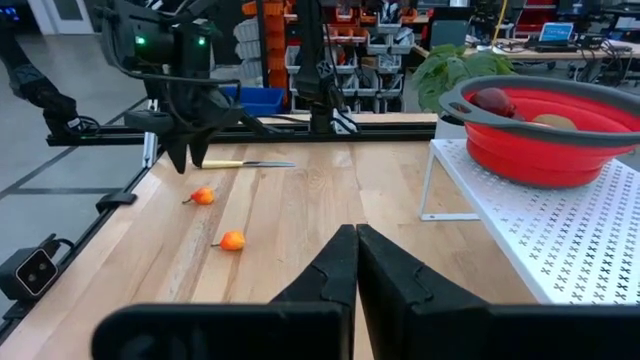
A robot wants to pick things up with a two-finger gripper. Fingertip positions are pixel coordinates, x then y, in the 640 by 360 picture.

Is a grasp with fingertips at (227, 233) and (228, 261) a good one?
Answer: Yes

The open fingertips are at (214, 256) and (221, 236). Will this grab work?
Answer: No

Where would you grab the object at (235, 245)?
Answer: [[207, 253], [256, 237]]

